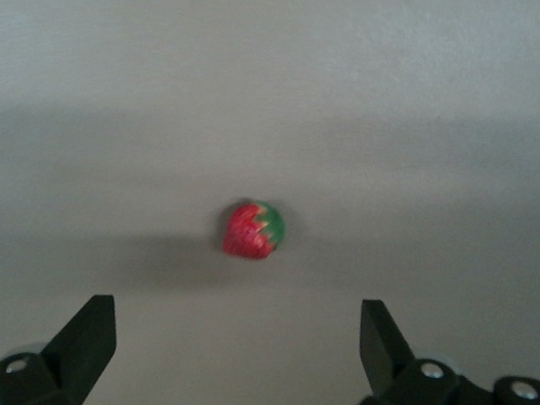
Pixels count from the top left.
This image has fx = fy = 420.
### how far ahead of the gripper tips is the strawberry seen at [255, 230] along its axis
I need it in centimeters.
roughly 7.1 cm

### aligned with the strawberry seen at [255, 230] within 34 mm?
yes

